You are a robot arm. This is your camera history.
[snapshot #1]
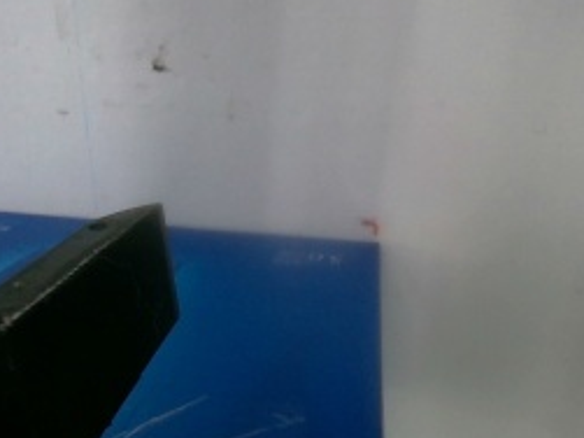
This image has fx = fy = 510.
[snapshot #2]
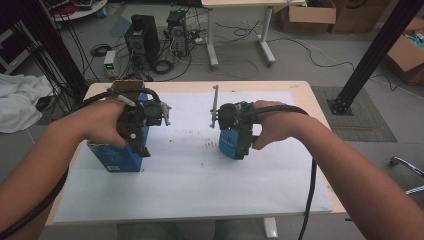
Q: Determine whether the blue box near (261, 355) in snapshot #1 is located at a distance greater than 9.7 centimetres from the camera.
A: Yes.
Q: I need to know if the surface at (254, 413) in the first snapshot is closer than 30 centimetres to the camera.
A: Yes.
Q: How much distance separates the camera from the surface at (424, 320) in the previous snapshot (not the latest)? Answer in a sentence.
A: The camera is separated from the surface at (424, 320) in the previous snapshot (not the latest) by 28.8 centimetres.
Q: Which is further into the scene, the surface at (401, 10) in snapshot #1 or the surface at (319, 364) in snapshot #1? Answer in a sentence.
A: Of the surface at (401, 10) in snapshot #1 and the surface at (319, 364) in snapshot #1, the one farther from the camera is the surface at (401, 10) in snapshot #1.
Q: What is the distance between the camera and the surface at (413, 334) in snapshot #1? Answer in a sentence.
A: Measured from the camera, the surface at (413, 334) in snapshot #1 is 29.2 centimetres away.
